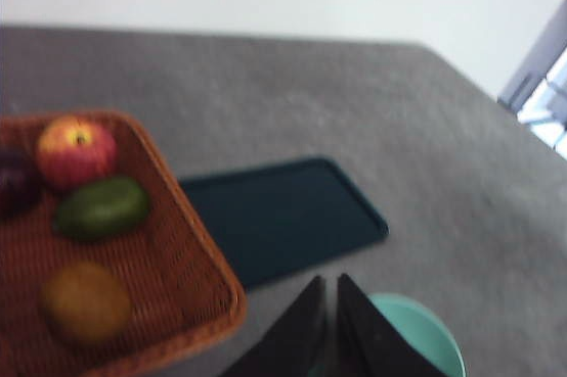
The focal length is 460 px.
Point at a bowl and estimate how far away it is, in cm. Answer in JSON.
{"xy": [422, 334], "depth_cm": 47.3}
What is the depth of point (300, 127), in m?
0.740
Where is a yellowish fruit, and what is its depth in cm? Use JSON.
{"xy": [86, 302], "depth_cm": 35.0}
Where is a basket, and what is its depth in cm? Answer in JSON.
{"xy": [203, 268], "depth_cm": 41.2}
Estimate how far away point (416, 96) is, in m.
0.993
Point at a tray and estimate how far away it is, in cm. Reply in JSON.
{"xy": [273, 219], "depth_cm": 55.9}
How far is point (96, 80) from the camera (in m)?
0.641
